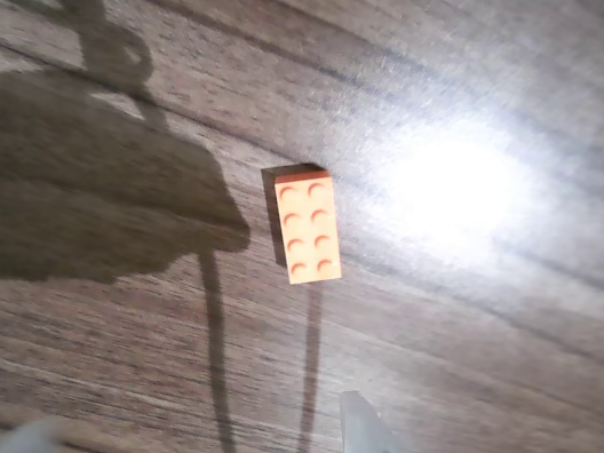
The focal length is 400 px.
**Question:** The spot at (452, 14) — depth?
**Answer:** 121mm

**Question:** How much is the distance from the lego block seen at (308, 225) to the spot at (138, 231)?
**Answer:** 56mm

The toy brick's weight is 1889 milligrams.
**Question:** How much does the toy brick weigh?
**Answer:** The toy brick weighs 1889 milligrams.

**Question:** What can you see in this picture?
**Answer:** I can see an orange toy brick on a wood-grain surface, dark shadows, a bright glare and pale gripper tips at the bottom edge.

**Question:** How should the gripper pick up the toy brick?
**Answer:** Close the fingers gently on its two long, flat sides and lift it straight up.

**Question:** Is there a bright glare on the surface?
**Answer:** Yes, a bright white patch of light reflects off the surface.

